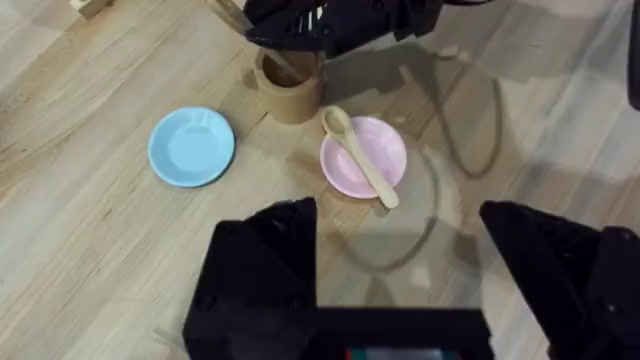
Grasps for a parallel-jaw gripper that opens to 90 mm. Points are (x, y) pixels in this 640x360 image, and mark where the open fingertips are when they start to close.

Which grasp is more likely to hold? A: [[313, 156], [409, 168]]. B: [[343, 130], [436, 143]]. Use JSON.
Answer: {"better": "A", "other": "finger_hits_object"}

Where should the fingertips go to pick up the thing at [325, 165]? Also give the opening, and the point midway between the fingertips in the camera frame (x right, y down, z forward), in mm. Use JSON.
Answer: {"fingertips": [[316, 145], [407, 177]], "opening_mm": 90, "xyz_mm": [41, -21, 340]}

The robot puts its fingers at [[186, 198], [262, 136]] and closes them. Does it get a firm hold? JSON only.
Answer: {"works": false, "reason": "slips"}

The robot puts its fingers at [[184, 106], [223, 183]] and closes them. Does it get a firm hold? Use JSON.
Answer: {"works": true}

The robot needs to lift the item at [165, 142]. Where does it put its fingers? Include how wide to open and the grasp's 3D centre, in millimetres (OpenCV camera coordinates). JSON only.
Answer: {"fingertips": [[156, 181], [230, 119]], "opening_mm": 90, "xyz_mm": [-116, -32, 344]}

